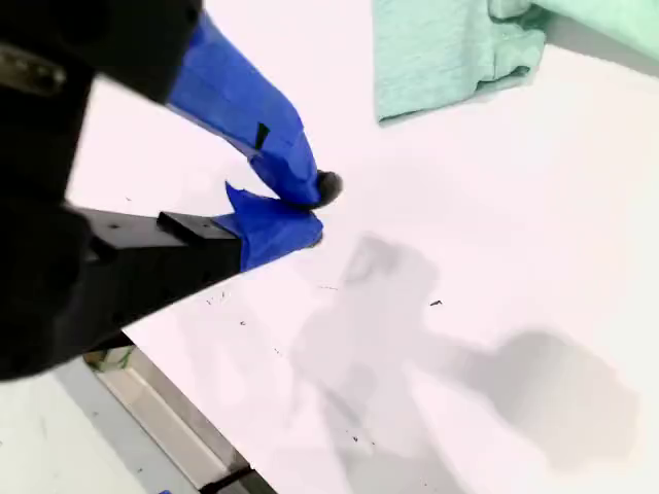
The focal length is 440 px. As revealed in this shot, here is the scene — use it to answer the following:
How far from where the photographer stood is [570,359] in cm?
14.9

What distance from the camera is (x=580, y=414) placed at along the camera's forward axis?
0.482 ft

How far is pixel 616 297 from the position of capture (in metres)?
0.141

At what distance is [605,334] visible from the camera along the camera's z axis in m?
0.143

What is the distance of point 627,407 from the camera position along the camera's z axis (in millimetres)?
139

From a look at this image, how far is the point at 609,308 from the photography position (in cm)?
14.3

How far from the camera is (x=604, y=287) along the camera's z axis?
14.3 centimetres

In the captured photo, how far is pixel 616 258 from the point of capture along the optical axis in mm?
142

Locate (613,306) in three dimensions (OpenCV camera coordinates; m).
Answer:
(0.082, 0.024, 0.142)

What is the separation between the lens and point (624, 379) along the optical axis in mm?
140
